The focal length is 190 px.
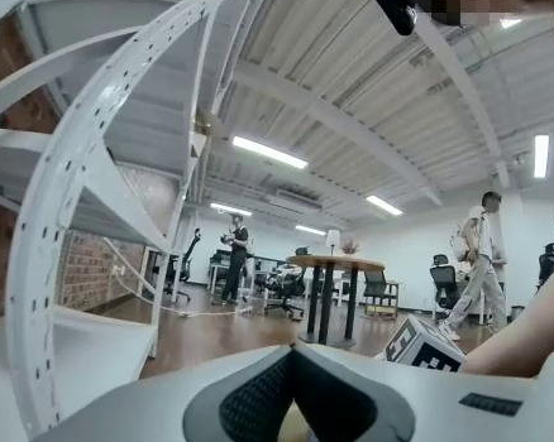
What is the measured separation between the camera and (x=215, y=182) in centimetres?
479.2

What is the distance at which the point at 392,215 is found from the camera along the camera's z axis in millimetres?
4920

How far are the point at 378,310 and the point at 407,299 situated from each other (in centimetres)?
125.1

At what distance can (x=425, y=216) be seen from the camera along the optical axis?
408.9 cm

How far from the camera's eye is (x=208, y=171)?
14.804ft

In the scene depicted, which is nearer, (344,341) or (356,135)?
(344,341)

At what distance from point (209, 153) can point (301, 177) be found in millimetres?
1961

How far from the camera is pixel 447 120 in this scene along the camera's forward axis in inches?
85.00

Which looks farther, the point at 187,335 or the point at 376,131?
the point at 376,131

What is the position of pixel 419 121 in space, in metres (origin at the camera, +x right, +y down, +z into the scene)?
(2.157, -1.620, 2.377)

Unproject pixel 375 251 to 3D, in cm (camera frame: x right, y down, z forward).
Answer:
(280.2, 85.4, 498.2)

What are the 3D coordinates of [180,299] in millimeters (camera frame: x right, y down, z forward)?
(-1510, 1178, 2645)

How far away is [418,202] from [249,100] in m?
4.679

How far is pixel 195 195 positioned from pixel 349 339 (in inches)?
193.09

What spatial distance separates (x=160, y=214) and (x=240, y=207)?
2.470 m

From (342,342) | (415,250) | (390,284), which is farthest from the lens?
(415,250)

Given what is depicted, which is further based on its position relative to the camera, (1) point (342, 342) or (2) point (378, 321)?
(2) point (378, 321)

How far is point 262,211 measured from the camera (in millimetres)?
5269

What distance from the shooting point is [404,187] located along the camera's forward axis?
3.995m

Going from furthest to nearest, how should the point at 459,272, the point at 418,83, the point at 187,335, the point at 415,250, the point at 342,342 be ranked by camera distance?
the point at 415,250
the point at 459,272
the point at 418,83
the point at 342,342
the point at 187,335

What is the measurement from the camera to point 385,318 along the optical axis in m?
2.857

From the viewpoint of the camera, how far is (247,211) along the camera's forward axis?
17.111ft

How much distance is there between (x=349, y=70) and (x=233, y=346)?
313.4 centimetres
